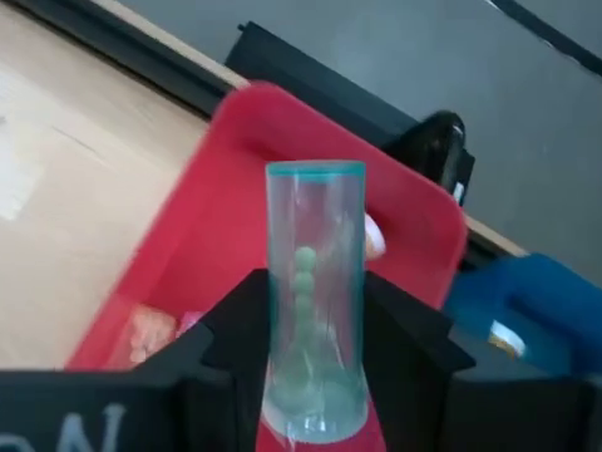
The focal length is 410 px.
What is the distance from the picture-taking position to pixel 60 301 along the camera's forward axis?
0.628 ft

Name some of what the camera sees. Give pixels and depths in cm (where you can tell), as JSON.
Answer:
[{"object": "red plastic bin", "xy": [250, 226], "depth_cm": 22.9}, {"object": "clear teal-rimmed plastic pill bottle", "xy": [312, 289]}]

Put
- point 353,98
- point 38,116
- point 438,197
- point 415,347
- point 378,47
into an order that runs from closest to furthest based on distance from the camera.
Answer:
point 415,347 → point 438,197 → point 38,116 → point 353,98 → point 378,47

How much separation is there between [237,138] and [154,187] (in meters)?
0.052

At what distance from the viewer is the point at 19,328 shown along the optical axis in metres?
0.185

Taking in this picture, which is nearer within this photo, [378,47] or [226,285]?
[226,285]

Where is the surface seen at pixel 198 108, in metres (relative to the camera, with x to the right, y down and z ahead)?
(-0.058, -0.066, 0.226)

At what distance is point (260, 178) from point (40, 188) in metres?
0.115

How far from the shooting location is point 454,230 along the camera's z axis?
179mm

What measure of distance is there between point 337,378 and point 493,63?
1.516 meters

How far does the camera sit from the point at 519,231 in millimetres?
1290

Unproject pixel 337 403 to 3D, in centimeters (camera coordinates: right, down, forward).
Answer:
(0.9, 4.2, 9.6)

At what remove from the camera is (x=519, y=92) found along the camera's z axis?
4.513 feet

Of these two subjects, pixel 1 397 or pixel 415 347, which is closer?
pixel 1 397

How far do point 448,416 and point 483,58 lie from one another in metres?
1.516

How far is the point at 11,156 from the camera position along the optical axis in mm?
198

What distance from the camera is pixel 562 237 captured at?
4.377 feet

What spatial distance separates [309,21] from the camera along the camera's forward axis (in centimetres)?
112.4
